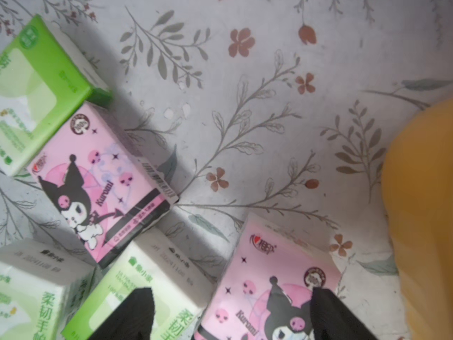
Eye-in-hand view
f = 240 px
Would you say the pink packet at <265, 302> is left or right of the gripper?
Right.
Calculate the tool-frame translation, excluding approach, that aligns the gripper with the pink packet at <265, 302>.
Right: 1.7 centimeters; down: 2.6 centimeters.
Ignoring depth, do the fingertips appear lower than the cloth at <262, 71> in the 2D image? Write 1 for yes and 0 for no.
1.
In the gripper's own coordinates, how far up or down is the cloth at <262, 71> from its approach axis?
Up: 7.3 centimeters.
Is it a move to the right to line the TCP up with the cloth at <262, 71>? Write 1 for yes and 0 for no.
1
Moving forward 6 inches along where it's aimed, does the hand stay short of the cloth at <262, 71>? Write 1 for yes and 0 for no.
0
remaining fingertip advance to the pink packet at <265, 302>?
2.0 centimeters.
